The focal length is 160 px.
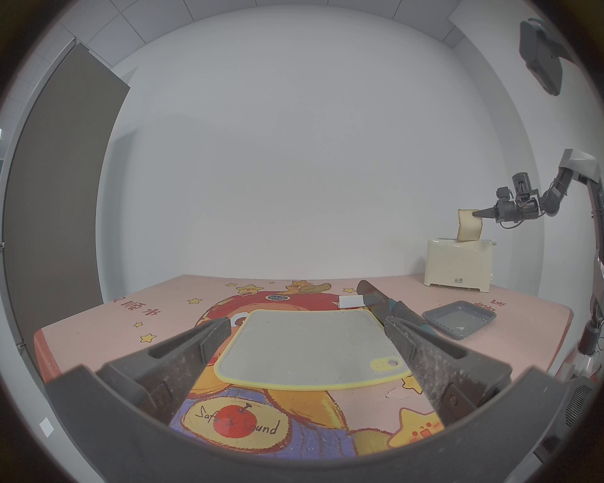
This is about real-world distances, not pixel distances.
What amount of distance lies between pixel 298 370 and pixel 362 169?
67.0cm

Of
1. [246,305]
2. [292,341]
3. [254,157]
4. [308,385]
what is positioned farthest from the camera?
[254,157]

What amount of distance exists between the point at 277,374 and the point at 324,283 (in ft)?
1.358

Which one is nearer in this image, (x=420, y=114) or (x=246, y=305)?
(x=246, y=305)

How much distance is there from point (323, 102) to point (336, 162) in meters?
0.306

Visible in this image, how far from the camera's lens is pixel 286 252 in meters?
0.605

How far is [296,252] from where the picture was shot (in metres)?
0.606

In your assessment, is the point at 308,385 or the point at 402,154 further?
the point at 402,154

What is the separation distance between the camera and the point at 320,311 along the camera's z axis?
1.119ft

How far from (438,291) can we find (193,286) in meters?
0.779

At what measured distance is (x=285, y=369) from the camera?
174 millimetres

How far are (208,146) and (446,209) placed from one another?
1.115 meters

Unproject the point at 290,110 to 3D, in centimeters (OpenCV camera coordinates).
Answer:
(-4.5, -55.5, 58.4)

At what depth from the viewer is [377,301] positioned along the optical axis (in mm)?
289

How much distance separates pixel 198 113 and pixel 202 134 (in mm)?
146

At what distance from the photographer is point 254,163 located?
59.1 cm

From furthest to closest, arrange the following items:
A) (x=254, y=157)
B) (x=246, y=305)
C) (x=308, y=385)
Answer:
(x=254, y=157) > (x=246, y=305) > (x=308, y=385)

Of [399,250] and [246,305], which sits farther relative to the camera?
[399,250]

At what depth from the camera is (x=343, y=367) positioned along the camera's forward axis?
0.174 metres

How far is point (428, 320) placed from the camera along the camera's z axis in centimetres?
25.1

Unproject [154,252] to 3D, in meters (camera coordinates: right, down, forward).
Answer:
(-0.666, 0.052, 0.592)

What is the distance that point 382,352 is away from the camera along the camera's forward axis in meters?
0.191

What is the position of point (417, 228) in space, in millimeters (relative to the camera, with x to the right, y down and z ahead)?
(500, -55, 614)
